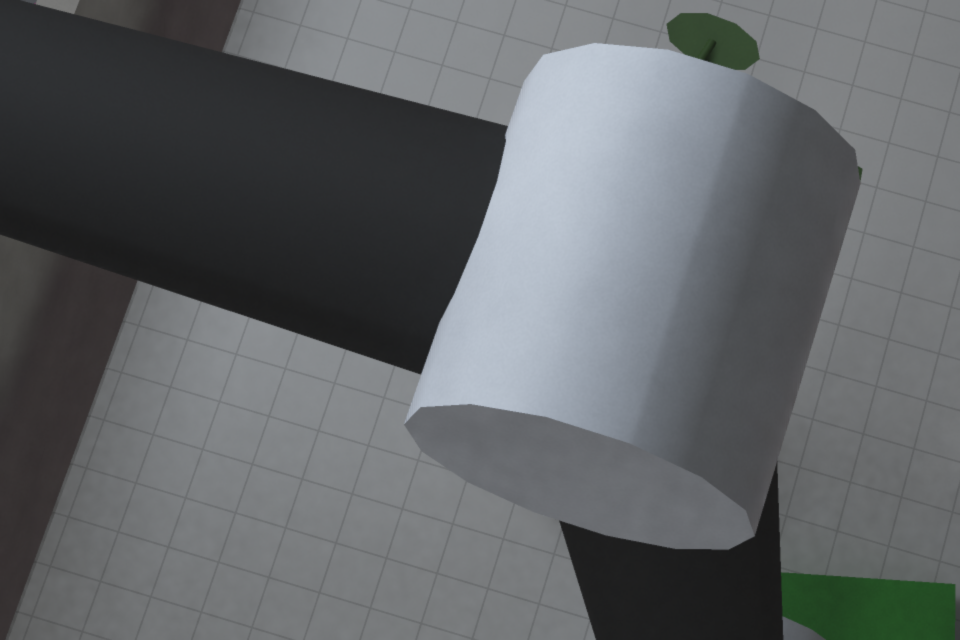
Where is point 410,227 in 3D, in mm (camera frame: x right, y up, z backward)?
(-18, 24, -681)

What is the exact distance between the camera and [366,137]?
703mm

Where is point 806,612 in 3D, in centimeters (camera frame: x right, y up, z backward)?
(16.3, -14.6, -130.8)

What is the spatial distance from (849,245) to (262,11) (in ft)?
1.13

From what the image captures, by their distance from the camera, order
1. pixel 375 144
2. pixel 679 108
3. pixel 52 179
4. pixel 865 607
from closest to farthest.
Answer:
1. pixel 679 108
2. pixel 375 144
3. pixel 52 179
4. pixel 865 607

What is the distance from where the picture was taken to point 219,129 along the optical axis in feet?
2.38

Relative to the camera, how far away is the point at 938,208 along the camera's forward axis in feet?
4.60

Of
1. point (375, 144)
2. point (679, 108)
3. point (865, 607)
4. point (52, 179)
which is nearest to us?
point (679, 108)

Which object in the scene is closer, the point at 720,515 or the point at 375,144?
the point at 720,515

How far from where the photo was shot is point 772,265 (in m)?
0.65

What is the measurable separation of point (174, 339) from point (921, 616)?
1.351ft

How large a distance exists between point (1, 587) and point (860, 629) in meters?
0.49

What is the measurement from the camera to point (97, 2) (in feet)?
4.35

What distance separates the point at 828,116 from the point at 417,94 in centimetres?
22.4

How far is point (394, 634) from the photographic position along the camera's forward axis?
1327 millimetres

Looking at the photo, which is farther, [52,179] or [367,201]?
[52,179]

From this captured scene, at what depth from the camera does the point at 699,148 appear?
2.122 ft

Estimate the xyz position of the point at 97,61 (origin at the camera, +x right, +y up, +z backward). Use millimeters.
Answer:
(-111, 75, -761)

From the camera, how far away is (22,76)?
2.523ft

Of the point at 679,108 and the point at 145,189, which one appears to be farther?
the point at 145,189

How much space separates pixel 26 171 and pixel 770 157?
23.3cm

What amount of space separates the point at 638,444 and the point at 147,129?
19.3 centimetres

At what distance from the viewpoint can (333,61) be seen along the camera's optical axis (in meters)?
1.43
